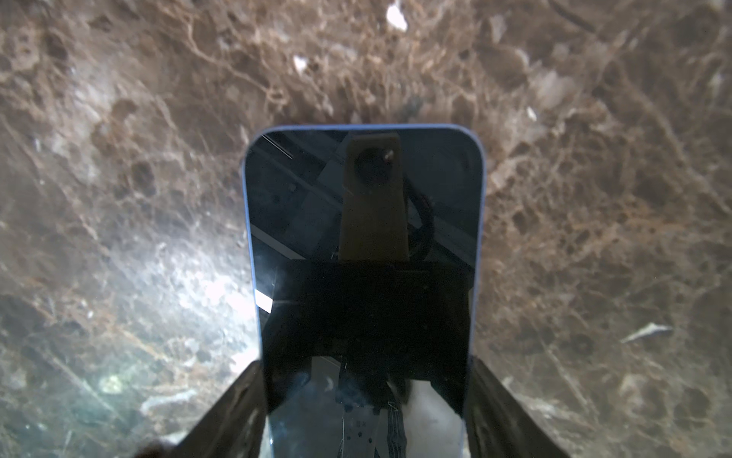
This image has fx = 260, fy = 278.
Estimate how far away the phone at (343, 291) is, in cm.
9.1
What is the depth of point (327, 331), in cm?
8.9
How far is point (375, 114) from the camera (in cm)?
8.0
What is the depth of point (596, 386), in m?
0.100
